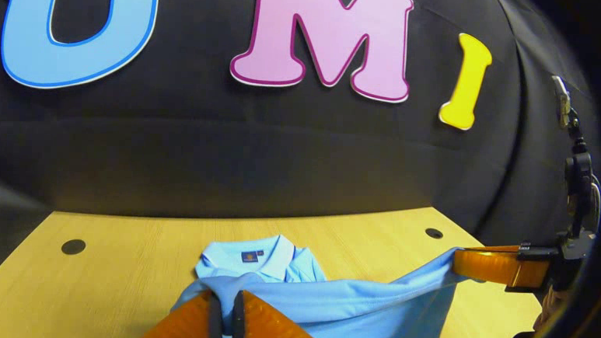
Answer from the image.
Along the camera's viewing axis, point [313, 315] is 152 millimeters out.
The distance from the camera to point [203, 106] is 349 millimeters.
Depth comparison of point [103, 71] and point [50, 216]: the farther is point [50, 216].
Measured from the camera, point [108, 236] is 372 millimeters away.
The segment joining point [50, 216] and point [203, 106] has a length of 505 millimeters.
